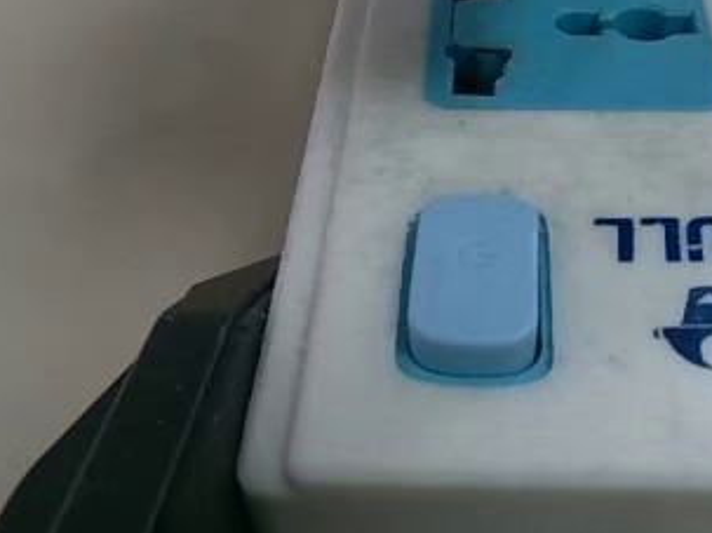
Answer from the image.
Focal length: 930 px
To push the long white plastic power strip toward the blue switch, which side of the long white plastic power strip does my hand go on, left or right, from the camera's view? right
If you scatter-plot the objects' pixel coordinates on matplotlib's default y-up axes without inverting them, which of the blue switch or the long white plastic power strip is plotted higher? the long white plastic power strip
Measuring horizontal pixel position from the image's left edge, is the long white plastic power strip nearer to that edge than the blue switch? no
